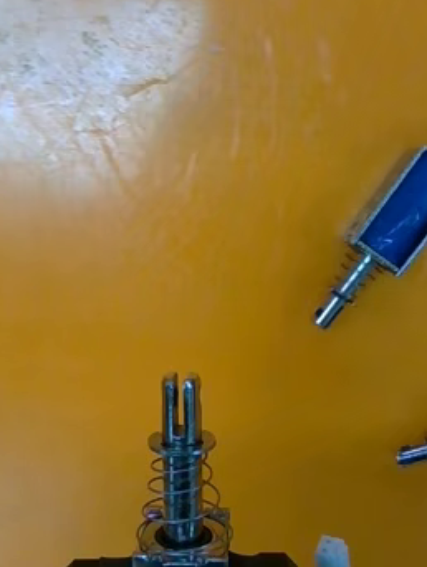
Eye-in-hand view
Query: Is the gap between the camera and the point at x=45, y=217 smaller than 13cm?
A: Yes
B: No
Result: B
Query: Now find how far the point at x=426, y=468 is from the point at x=14, y=480.
A: 6cm
B: 12cm
Result: B
Query: How far does the camera sit from the point at x=159, y=104?
A: 17cm
B: 8cm
Result: A
Query: 39cm — is the point at x=14, y=480 closer than that to the camera?
A: No
B: Yes
Result: B
Query: Depth estimate for the point at x=426, y=468, please.
A: 52cm
B: 31cm
C: 19cm
Result: C
Query: Guess how far the point at x=298, y=433 is from the lens.
A: 18cm
B: 26cm
Result: A
